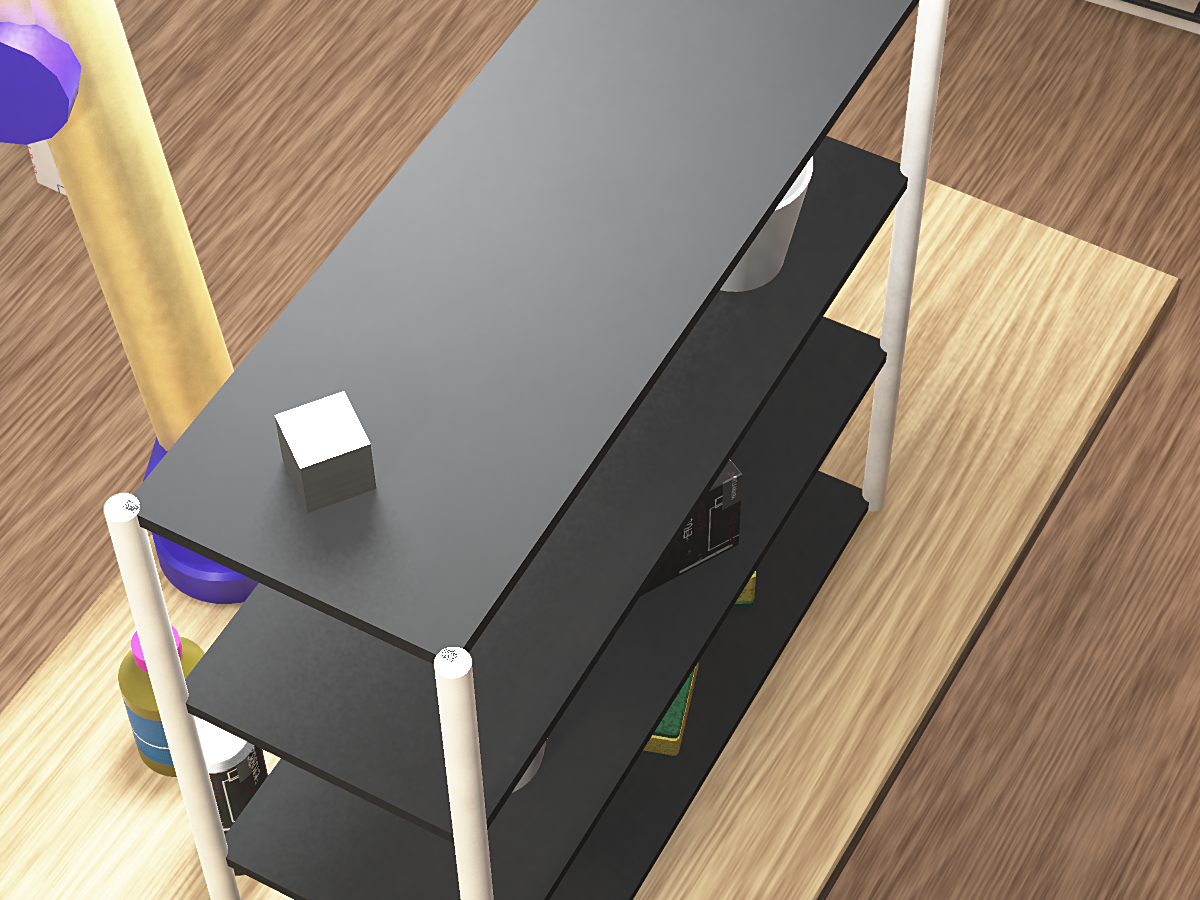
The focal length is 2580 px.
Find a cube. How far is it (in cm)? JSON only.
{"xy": [326, 451], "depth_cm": 115.5}
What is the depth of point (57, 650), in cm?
172.1
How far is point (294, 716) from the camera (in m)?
1.298
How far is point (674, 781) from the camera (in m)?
1.643
